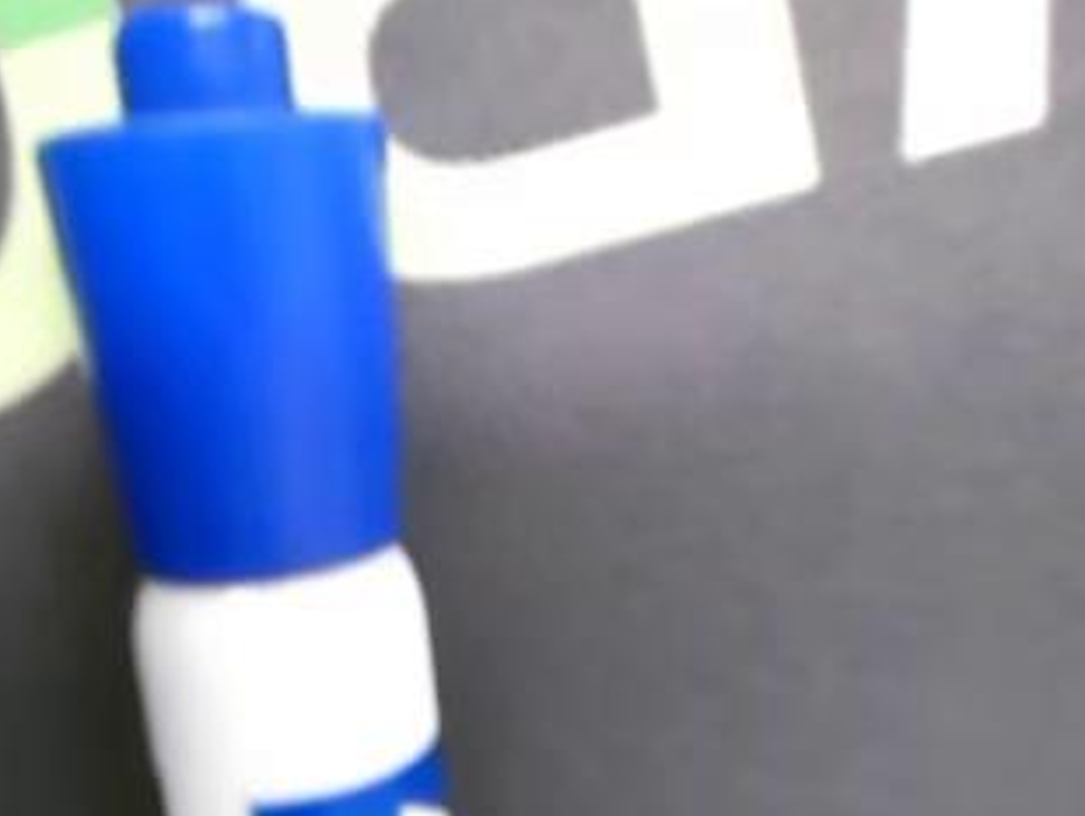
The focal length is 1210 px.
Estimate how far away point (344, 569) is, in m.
0.064
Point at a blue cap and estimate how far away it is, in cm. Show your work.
Position in the image: (225, 211)
Opposite edges: (201, 1), (240, 578)
Apparent span = sqrt((240 - 201)**2 + (578 - 1)**2) = 578 px
Real span ~ 2.9 cm
Distance = focal length * real span / apparent span = 1210 * 2.9 / 578 = 6.1 cm
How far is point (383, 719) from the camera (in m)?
0.066
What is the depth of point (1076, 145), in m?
0.070
